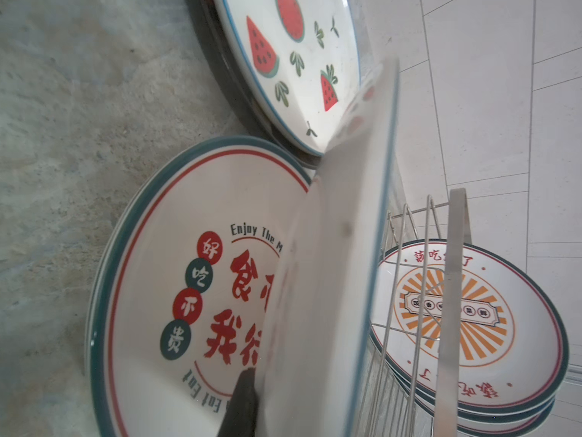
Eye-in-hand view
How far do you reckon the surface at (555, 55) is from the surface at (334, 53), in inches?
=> 14
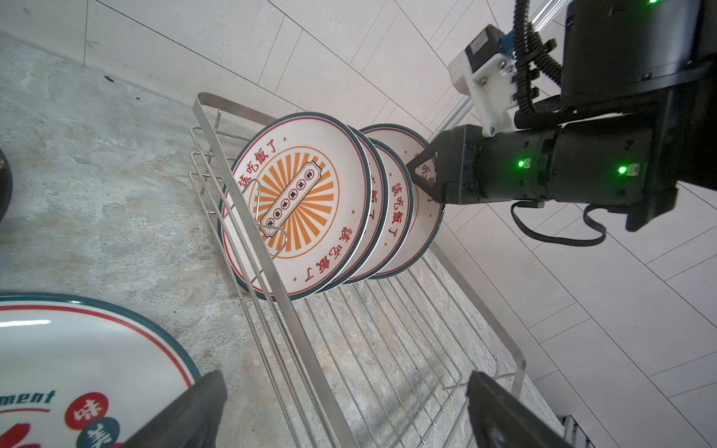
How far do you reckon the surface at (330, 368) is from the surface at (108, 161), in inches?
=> 13
